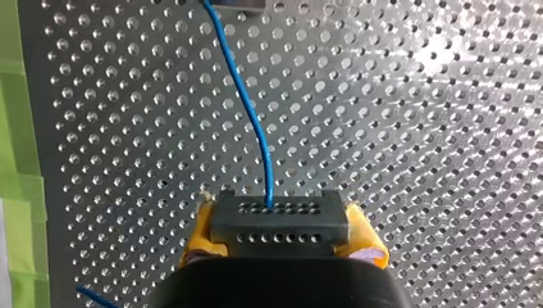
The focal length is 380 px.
closer one (point <502, 225>, point <413, 25>): Point <413, 25>
